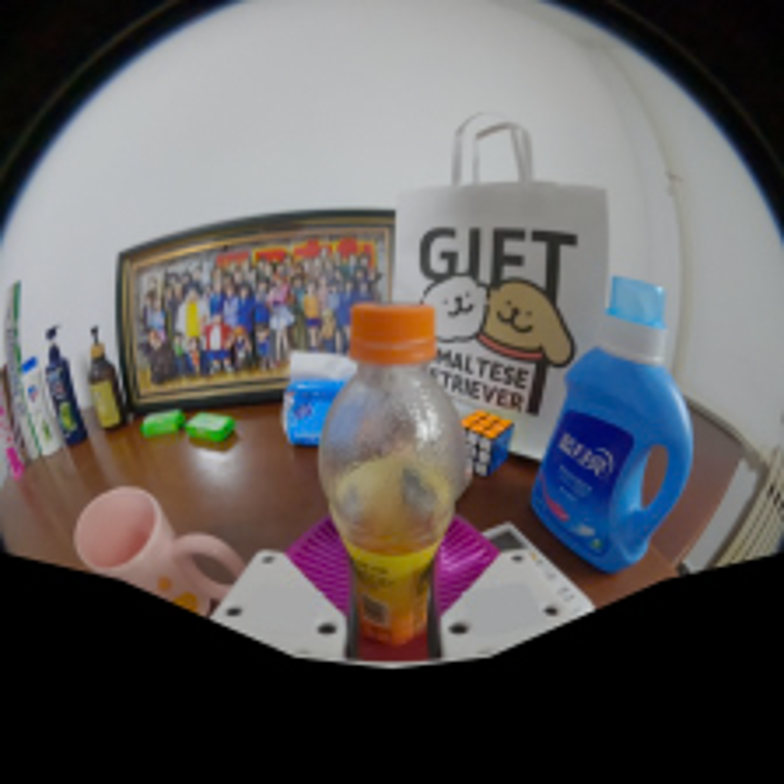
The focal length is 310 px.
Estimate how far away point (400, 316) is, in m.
0.09
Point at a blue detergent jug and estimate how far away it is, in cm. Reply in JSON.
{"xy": [617, 439], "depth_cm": 18.6}
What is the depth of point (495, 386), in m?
0.38
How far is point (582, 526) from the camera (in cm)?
21.4
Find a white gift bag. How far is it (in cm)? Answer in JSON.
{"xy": [498, 281], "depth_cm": 33.6}
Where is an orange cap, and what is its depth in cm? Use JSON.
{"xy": [393, 334], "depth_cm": 8.5}
